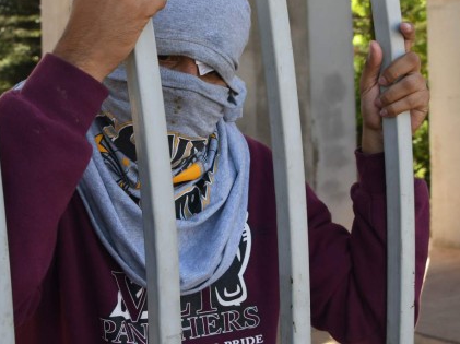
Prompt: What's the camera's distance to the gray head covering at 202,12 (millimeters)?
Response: Approx. 1632 mm.

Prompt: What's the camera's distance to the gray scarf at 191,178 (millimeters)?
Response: Approx. 1693 mm.

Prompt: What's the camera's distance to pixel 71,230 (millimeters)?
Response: Approx. 1622 mm.

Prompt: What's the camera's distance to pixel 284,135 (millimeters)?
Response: Approx. 1357 mm.

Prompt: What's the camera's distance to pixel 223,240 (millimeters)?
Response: Approx. 1664 mm.

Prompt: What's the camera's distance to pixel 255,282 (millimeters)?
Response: Approx. 1724 mm.

